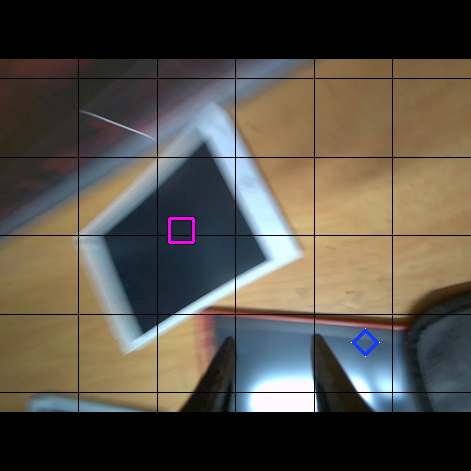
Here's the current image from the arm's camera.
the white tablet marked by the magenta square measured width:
16.2 centimeters
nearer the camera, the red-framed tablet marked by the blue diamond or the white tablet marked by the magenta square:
the red-framed tablet
